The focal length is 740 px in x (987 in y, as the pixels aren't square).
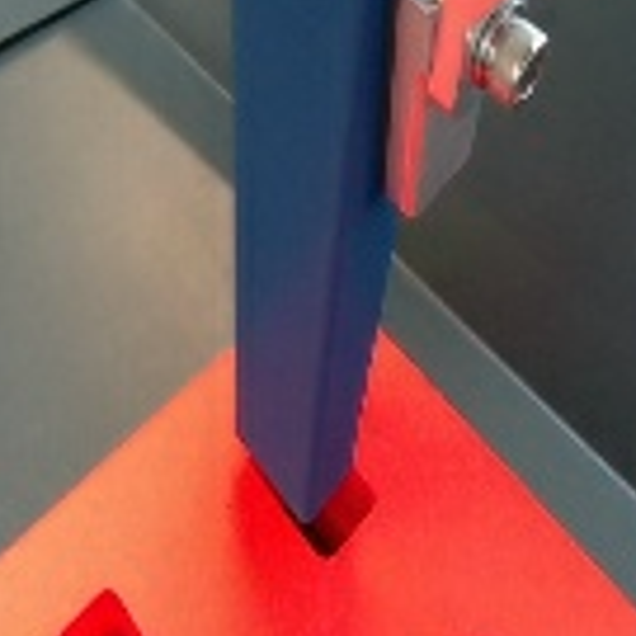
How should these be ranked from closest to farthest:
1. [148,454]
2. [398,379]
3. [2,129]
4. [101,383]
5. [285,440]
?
[285,440]
[148,454]
[398,379]
[101,383]
[2,129]

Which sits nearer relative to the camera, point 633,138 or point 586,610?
point 586,610

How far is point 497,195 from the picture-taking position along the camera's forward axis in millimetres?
303

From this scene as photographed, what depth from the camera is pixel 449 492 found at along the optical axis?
0.236 m

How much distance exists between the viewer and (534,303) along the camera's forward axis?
30.6 cm

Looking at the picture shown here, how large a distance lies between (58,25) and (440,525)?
1.001 feet

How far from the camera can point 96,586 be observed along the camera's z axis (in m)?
0.213

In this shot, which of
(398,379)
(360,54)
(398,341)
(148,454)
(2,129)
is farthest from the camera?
(2,129)

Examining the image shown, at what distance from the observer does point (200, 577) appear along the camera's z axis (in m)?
0.217

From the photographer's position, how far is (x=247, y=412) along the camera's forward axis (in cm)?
21.4

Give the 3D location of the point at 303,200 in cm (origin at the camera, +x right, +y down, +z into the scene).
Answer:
(-0.3, -1.8, 14.9)

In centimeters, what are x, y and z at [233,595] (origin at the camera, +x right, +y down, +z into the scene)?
(-2.4, 5.9, 21.5)

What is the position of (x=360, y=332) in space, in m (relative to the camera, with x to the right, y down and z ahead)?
(0.010, 0.002, 0.178)

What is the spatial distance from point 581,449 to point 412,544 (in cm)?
11.2

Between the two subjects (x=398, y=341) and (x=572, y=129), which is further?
(x=398, y=341)

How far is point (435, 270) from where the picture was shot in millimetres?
333

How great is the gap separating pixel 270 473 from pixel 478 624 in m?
0.068

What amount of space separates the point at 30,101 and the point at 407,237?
202mm

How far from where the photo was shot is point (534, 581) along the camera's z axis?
0.225 m

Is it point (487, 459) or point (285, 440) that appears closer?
point (285, 440)

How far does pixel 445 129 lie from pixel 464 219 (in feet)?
0.612

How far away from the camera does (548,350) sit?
0.307 m

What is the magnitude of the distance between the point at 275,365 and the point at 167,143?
0.673ft
